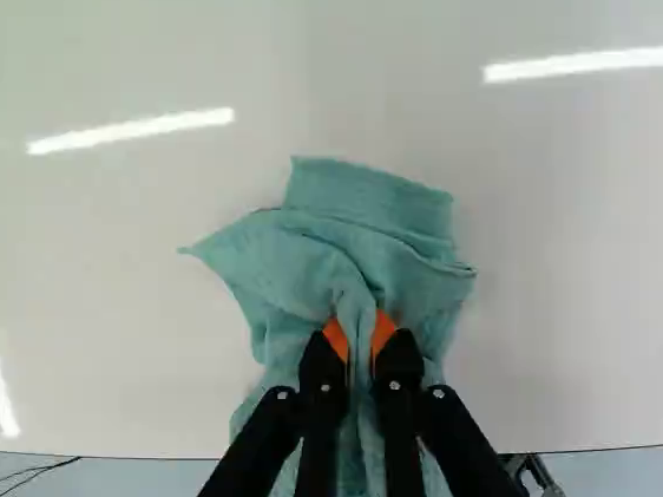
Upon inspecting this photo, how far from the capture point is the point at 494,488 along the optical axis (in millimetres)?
76

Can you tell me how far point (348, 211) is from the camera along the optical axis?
0.188 m

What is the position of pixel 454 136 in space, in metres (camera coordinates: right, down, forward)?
(0.081, -0.072, 0.183)

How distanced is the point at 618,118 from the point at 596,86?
24 mm

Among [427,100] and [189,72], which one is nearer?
[427,100]

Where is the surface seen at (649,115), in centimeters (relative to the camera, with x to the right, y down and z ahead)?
(19.5, -8.3, 15.7)

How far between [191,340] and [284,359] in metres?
0.103

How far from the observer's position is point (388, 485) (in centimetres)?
8.2

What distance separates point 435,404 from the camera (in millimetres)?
110

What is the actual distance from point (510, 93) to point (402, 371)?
180 mm

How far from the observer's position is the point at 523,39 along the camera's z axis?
0.561 feet

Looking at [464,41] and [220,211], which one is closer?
[464,41]

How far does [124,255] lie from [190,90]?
137 mm

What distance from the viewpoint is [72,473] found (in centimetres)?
138.1

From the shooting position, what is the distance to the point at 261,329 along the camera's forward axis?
197 millimetres

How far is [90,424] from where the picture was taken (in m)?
0.268

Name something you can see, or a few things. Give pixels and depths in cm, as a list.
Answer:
- towel (360, 233): 17.8 cm
